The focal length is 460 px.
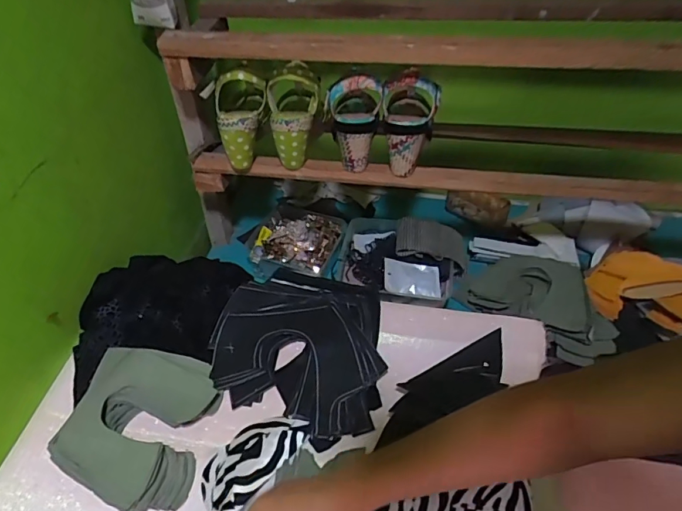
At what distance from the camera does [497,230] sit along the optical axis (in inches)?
40.44

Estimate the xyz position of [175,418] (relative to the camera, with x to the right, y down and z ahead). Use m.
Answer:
(-0.197, 0.194, 0.533)

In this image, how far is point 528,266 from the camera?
874 mm

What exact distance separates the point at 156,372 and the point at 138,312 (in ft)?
0.330

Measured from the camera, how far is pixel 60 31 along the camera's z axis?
0.520m

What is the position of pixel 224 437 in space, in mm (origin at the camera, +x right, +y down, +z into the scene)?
(-137, 214, 532)

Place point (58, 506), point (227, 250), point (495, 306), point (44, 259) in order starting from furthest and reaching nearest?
point (227, 250) > point (495, 306) > point (44, 259) > point (58, 506)

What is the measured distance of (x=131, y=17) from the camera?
636 millimetres

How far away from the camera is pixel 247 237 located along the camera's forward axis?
3.208 feet

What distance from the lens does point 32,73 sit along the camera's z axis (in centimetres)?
48.1

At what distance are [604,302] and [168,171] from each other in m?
0.826

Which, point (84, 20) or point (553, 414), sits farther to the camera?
point (84, 20)

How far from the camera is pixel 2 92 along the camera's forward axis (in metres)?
0.447

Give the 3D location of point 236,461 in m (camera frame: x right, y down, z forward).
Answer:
(-0.117, 0.230, 0.505)

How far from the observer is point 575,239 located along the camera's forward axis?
924 mm

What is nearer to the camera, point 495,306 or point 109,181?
point 109,181

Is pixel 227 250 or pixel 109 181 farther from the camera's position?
pixel 227 250

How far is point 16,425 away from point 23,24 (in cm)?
45.0

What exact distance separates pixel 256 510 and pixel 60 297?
1.256ft

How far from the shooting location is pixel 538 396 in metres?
0.378

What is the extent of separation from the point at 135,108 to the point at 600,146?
2.594 ft

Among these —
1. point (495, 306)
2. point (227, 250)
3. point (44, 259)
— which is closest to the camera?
point (44, 259)

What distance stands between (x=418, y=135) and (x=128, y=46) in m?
0.452
